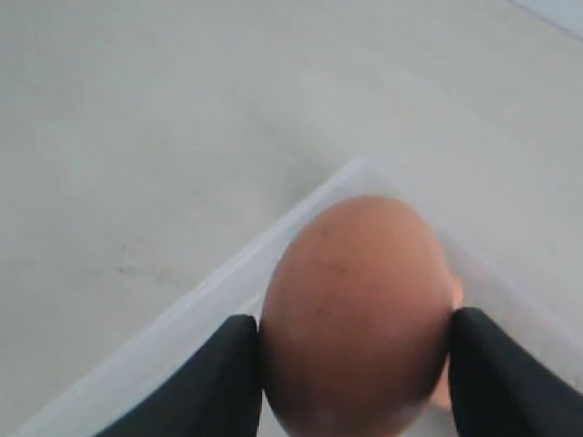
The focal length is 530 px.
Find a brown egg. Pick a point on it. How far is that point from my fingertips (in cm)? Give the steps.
Where the fingertips would meet: at (353, 353), depth ≈ 12.0 cm
Brown egg: at (356, 315), depth ≈ 9.8 cm
Forward = object depth - fingertip depth = 9.8 - 12.0 = -2.2 cm
Right of the fingertips ≈ 0.0 cm
Down from the fingertips ≈ -1.3 cm
Straight-line distance = sqrt(forward^2 + right^2 + down^2) = sqrt((-2.2)^2 + 0.0^2 + (-1.3)^2) = 2.6 cm
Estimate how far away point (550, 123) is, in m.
0.377
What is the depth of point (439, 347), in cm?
10.8
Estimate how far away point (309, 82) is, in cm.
40.9
